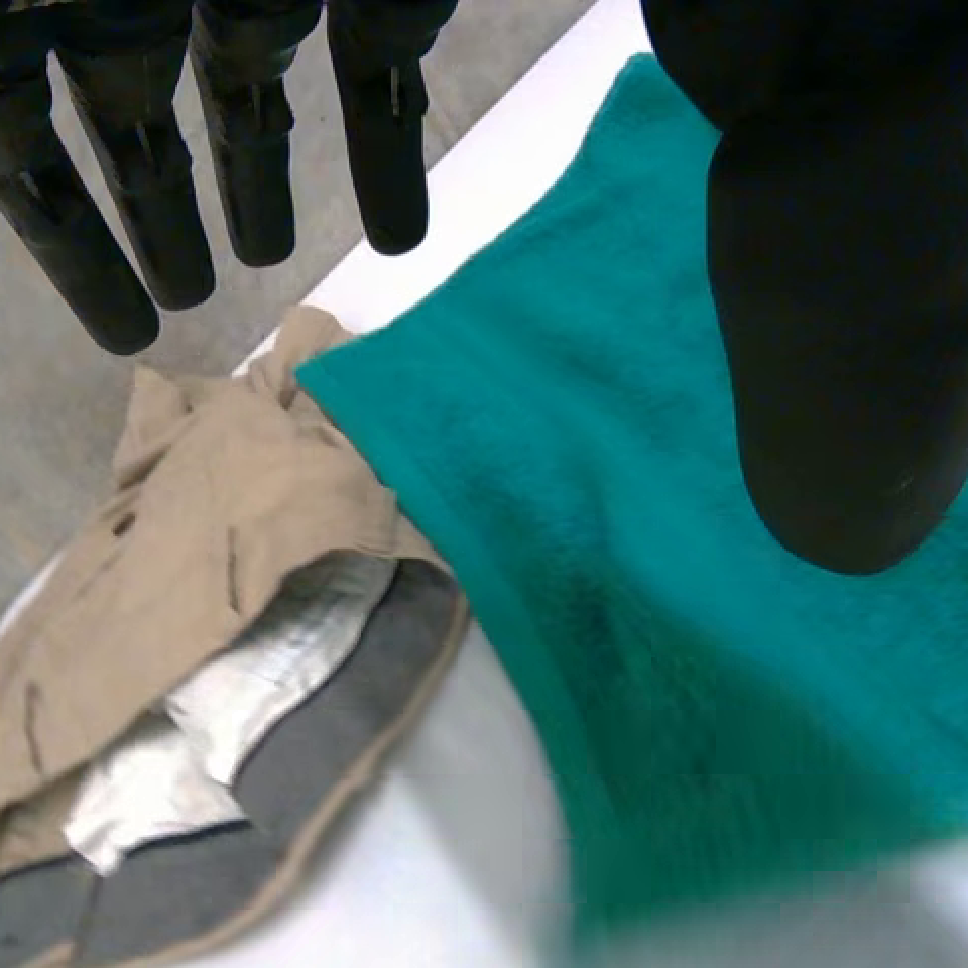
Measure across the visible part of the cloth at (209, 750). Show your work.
Physical span ≈ 17.3 cm
Edge pixels: (91, 863), (392, 577)
Span in the image = √((392 − 91)² + (863 − 577)²) = 415 px
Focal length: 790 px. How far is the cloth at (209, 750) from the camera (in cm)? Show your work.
Depth = focal length × physical span / span in the image = 790 × 17.3 / 415 = 32.9 cm
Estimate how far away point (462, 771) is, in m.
0.259
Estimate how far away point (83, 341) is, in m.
0.589
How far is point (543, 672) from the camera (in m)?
0.265
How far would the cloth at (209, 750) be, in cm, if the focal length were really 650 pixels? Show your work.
Depth = focal length × physical span / span in the image = 650 × 17.3 / 415 = 27.1 cm
